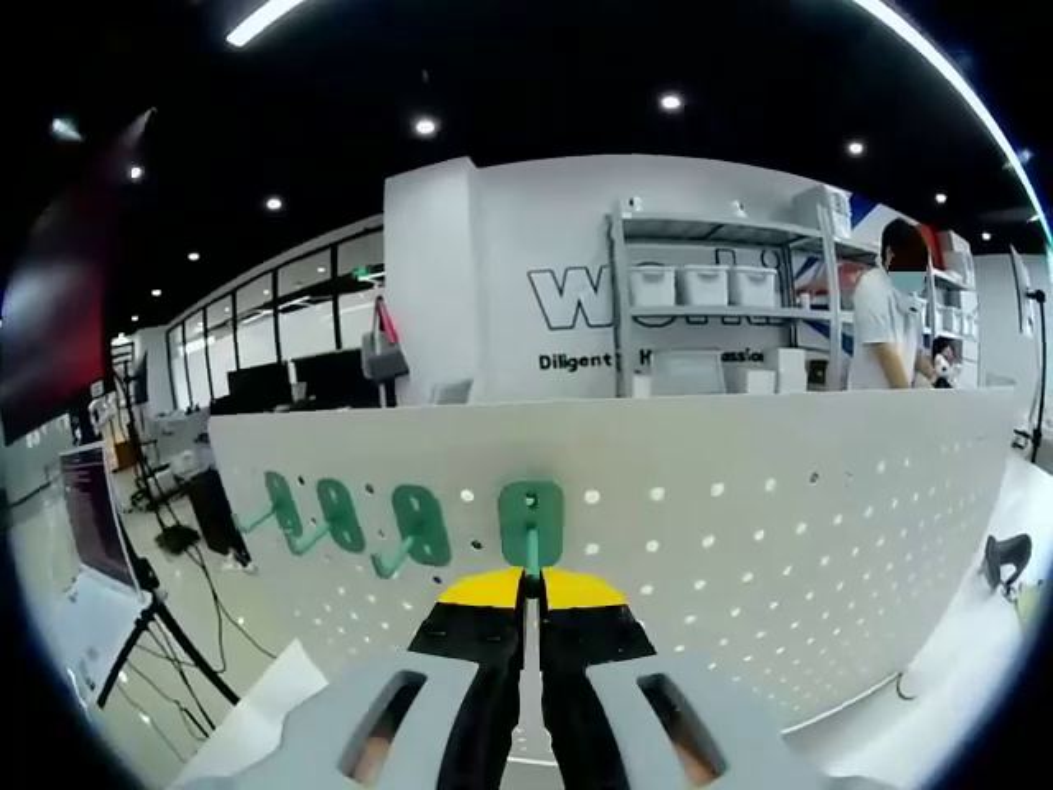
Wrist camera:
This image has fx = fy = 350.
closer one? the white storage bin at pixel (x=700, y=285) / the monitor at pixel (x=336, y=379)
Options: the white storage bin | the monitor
the white storage bin

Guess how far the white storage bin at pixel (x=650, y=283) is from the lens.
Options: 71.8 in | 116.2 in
71.8 in

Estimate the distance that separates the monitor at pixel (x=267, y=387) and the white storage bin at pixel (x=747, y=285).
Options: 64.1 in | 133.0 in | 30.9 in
133.0 in

